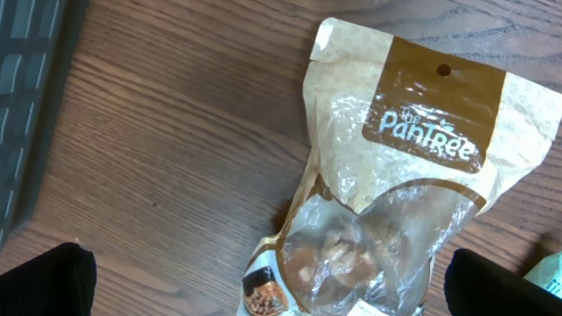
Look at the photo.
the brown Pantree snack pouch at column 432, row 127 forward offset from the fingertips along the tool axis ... 121 millimetres
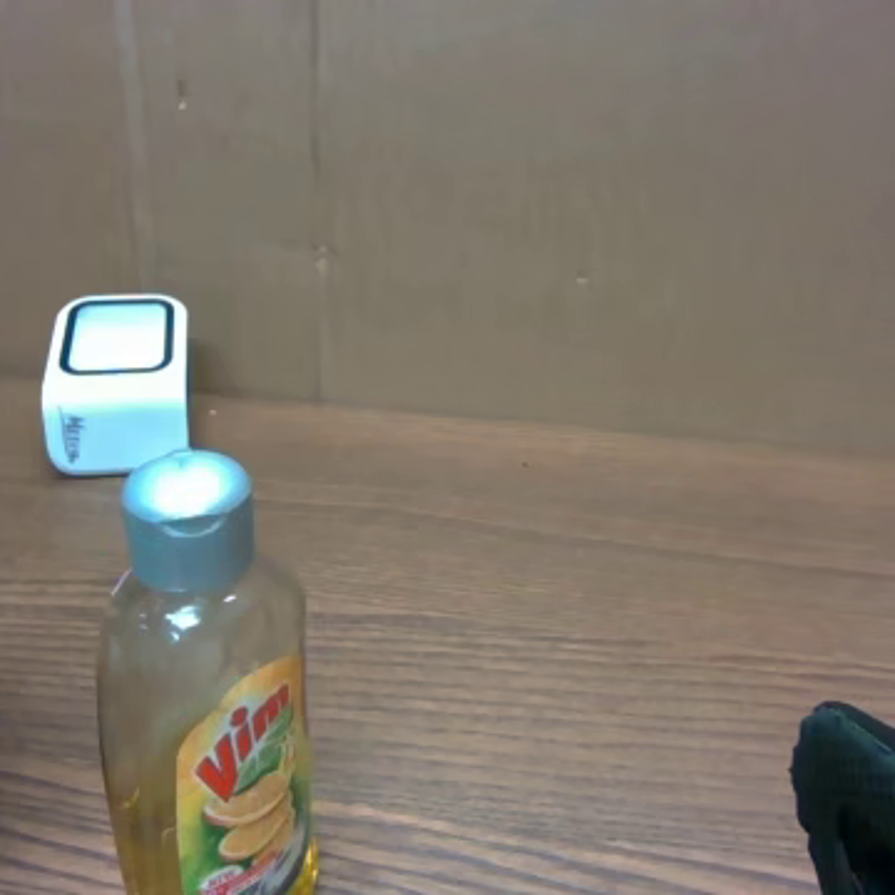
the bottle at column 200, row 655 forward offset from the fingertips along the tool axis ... 86 millimetres
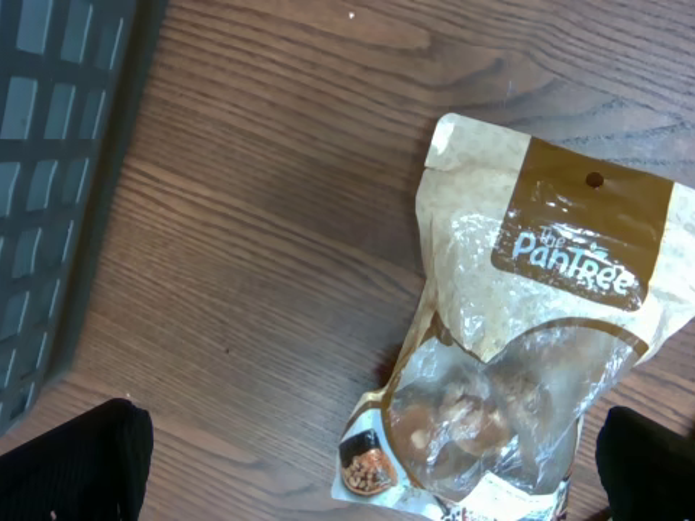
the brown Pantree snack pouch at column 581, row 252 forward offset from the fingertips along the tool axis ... 122 millimetres
